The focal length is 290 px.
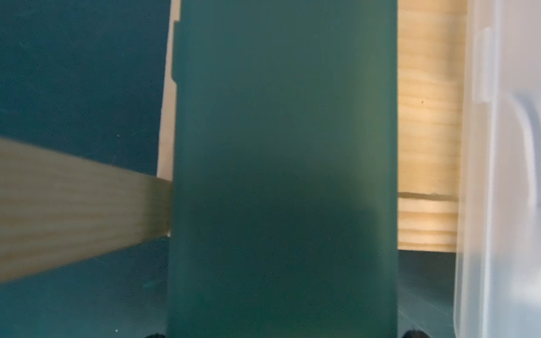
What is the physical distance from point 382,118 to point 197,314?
79mm

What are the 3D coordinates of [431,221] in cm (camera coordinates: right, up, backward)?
(6.6, -2.0, -11.2)

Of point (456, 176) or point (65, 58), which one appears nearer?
point (456, 176)

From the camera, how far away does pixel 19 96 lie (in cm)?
13.7

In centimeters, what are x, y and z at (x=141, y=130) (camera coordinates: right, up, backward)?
(-5.8, 1.6, -13.5)

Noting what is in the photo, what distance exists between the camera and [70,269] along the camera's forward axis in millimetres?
132

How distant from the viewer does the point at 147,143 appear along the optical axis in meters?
0.134

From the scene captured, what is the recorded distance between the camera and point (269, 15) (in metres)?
0.097

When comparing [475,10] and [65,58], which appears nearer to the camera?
[475,10]

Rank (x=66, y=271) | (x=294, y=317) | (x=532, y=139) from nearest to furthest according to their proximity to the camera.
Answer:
(x=294, y=317), (x=532, y=139), (x=66, y=271)

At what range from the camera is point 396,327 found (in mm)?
82

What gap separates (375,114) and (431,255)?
7.4cm

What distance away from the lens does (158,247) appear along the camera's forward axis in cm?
13.2

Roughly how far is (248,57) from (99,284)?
111 millimetres

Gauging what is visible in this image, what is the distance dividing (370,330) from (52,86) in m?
0.159

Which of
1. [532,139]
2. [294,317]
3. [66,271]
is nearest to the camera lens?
[294,317]

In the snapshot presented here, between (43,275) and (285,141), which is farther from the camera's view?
(43,275)

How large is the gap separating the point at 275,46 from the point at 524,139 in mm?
99

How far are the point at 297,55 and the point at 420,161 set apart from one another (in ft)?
0.214

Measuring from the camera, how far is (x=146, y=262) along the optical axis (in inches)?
5.17

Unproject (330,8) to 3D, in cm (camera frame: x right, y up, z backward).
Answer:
(2.1, 5.2, -9.7)

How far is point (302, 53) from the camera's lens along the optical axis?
96mm

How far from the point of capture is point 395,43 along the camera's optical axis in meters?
0.097
